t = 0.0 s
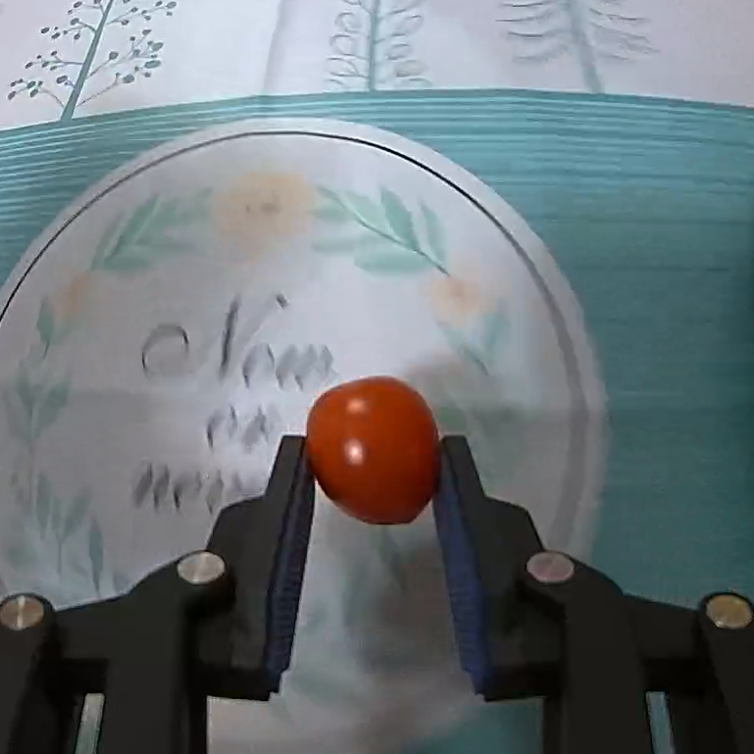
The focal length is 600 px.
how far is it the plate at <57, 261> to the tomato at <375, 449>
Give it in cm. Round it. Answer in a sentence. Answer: The distance is about 15 cm.
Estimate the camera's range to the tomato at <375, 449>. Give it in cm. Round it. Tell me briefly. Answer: Close to 10 cm.
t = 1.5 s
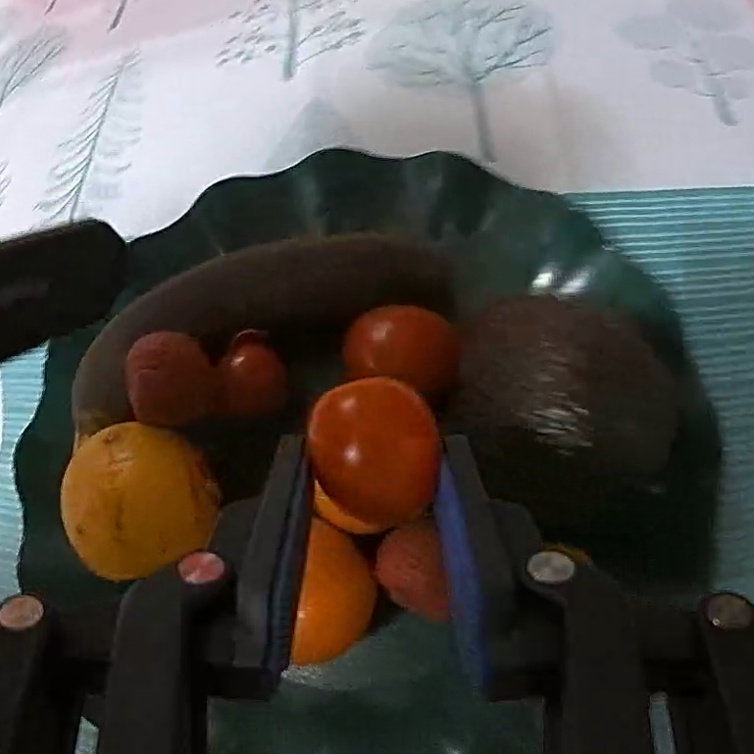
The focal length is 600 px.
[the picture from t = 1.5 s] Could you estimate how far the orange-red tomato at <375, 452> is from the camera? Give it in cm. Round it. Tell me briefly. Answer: Looks like 10 cm.
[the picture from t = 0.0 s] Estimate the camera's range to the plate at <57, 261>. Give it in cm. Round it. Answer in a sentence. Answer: It's about 19 cm away.
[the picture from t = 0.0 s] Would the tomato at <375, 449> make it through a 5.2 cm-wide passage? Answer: Yes
